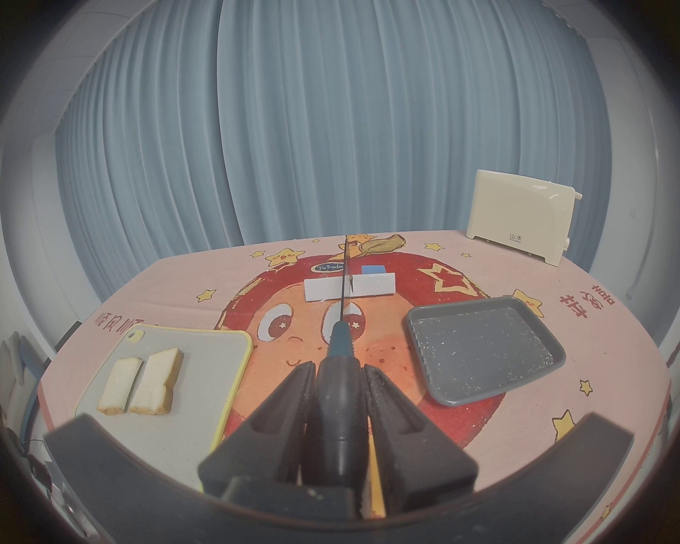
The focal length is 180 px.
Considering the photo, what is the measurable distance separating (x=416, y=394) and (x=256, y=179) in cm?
102.6

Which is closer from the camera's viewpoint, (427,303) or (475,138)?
(427,303)

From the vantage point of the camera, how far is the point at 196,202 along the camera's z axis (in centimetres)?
84.6

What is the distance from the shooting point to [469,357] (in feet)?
0.44

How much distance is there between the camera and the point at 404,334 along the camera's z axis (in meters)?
0.17

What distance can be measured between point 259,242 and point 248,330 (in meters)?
0.88

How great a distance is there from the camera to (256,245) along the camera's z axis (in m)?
0.44

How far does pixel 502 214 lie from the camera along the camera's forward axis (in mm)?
292

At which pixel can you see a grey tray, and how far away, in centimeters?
(482,347), 14.0 centimeters

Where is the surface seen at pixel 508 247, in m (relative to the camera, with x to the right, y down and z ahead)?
(0.375, -0.057, 0.318)

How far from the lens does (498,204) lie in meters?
0.29

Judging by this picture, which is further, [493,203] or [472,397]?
[493,203]

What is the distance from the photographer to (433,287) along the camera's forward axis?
9.30 inches

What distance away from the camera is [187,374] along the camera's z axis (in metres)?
0.14

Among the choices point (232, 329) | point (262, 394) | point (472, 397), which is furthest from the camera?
point (232, 329)

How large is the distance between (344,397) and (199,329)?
0.747ft

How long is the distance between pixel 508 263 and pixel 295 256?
1.347 feet

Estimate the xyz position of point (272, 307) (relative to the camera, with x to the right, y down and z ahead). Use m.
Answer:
(-0.087, 0.046, 0.229)
